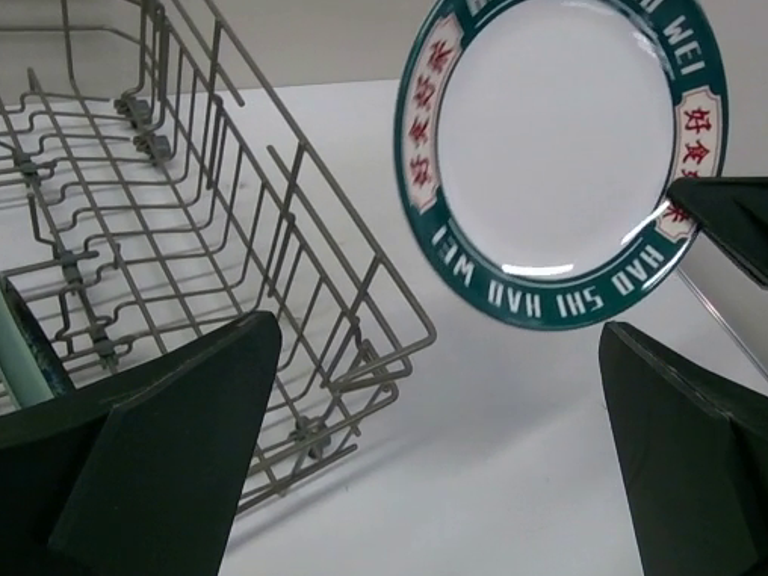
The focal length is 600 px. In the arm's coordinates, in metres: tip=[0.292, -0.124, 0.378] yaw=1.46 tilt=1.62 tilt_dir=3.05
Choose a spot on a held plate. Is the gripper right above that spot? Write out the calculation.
Held plate: at (558, 121)
Going straight down, the gripper lands: below the picture
Gap right in the picture ≈ 0.080 m
Gap up in the picture ≈ 0.190 m
Picture right, in the arm's axes = (cos(yaw), sin(yaw)) = (cos(1.46), sin(1.46)) = (0.111, 0.994)
Picture up, in the arm's axes = (-sin(yaw), cos(yaw)) = (-0.994, 0.111)
Move = gap right × picture right + gap up × picture up = 0.080 × (0.111, 0.994) + 0.190 × (-0.994, 0.111) = (-0.180, 0.101) m
New position = tip + move = (0.292, -0.124) + (-0.180, 0.101) = (0.112, -0.023) m
Length of the move = √((-0.180)² + 0.101²) = 0.206 m
Lined up (within 0.02 m)? 0.206 ≥ 0.02, so no
